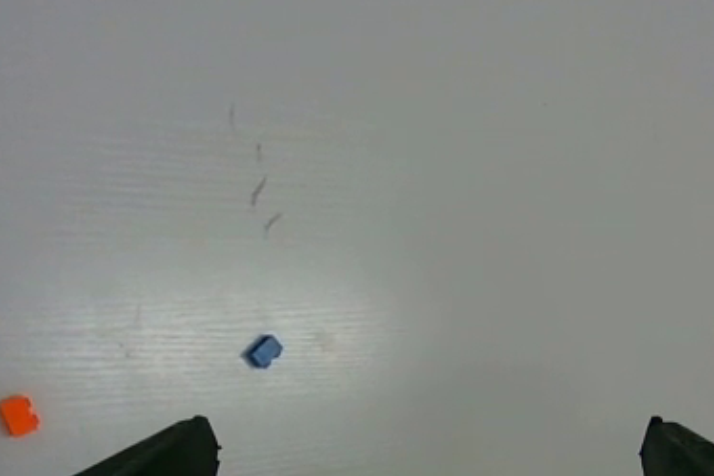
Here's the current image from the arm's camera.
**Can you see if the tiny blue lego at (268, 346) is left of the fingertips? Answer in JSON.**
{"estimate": true}

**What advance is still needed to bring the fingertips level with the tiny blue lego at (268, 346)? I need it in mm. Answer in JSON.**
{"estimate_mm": 171}

